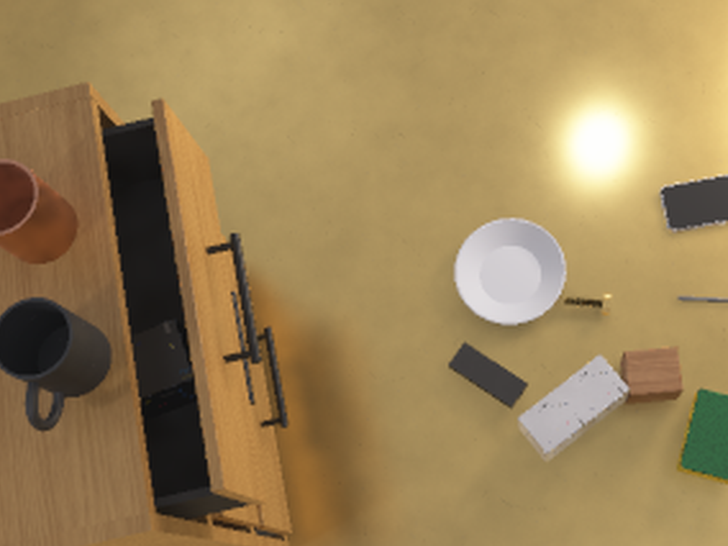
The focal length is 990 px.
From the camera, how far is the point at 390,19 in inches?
60.24

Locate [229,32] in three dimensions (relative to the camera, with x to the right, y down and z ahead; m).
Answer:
(-0.201, -0.362, 1.569)

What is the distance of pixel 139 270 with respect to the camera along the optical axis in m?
1.10

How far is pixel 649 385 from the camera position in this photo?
4.048 ft

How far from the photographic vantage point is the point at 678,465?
1.24 meters

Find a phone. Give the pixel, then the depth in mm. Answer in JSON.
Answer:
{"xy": [713, 201], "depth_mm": 1349}

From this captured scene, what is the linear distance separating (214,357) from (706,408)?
65.4 cm

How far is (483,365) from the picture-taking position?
1.32 metres

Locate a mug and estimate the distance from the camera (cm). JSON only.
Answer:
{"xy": [3, 206], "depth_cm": 94.7}

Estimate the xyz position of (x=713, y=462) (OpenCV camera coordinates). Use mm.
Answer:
(442, 238, 1209)

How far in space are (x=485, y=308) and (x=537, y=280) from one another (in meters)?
0.08

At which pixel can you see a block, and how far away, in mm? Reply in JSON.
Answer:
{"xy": [488, 375], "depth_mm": 1314}

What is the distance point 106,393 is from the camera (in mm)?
893

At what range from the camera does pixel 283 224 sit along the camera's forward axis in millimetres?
1455

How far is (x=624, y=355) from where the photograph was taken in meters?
1.26
